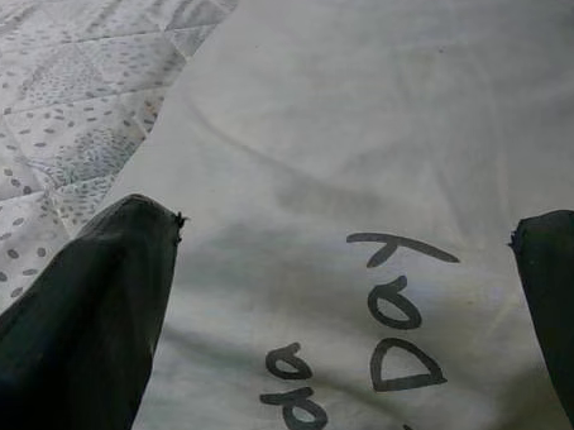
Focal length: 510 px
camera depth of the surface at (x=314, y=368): 16.4cm
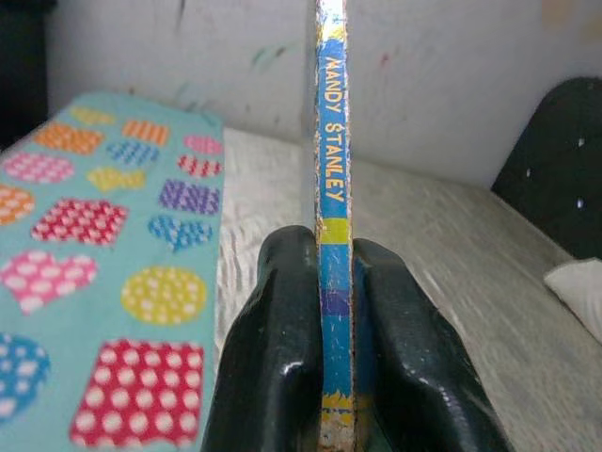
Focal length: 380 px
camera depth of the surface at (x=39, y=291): 54.0cm
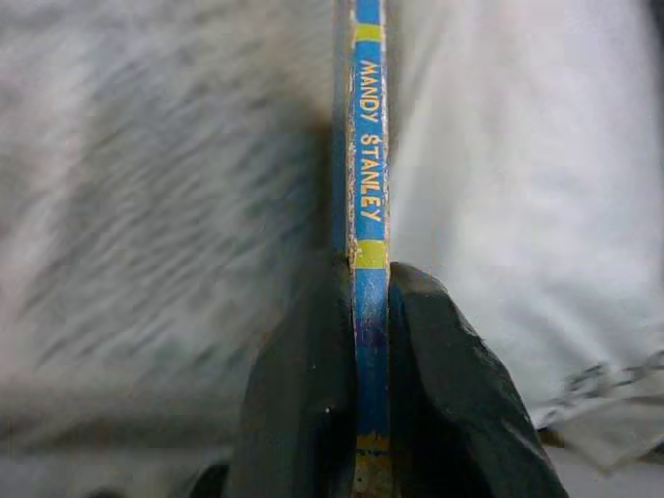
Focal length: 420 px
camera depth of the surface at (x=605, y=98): 23.7cm
